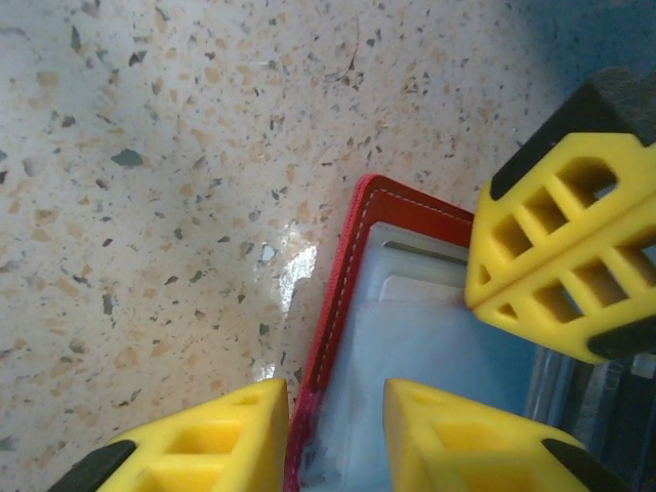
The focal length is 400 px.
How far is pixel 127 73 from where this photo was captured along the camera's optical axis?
0.243ft

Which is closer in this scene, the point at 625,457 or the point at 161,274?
the point at 161,274

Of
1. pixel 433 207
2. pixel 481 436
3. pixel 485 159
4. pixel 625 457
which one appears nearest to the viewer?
pixel 481 436

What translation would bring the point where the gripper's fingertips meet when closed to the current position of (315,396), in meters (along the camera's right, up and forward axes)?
(-0.005, -0.004, 0.014)

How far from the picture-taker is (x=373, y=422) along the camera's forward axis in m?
0.11

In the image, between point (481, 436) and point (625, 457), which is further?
point (625, 457)

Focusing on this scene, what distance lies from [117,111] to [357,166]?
0.06 metres

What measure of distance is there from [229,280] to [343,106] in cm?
5.2

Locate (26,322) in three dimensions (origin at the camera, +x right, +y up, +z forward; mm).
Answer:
(-54, -13, 71)

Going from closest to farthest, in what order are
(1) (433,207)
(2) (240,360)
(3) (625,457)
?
(2) (240,360), (1) (433,207), (3) (625,457)

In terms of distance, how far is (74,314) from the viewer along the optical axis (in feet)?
0.25

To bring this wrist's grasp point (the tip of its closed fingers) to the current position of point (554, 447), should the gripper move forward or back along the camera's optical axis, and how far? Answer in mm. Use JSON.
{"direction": "back", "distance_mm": 33}

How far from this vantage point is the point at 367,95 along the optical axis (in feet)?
0.35

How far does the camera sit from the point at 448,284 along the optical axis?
12.4 cm

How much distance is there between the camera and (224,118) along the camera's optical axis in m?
0.09

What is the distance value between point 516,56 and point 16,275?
157 mm

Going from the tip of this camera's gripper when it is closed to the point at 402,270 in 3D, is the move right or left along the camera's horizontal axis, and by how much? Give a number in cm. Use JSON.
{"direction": "right", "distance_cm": 1.9}

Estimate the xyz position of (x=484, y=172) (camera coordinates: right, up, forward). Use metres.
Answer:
(0.054, 0.027, 0.139)

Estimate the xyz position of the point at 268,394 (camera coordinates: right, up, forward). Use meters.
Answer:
(-0.012, -0.029, 0.080)

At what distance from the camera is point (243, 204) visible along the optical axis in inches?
3.57

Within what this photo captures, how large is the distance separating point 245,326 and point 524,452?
0.06 m

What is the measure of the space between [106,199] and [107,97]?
0.02 m

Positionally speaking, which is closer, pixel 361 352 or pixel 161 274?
pixel 161 274

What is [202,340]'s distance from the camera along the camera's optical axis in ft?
0.29

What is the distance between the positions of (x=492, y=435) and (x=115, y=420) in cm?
7.3

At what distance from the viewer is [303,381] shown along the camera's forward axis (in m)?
0.11

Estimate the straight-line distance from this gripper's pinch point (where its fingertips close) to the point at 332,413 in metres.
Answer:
0.02
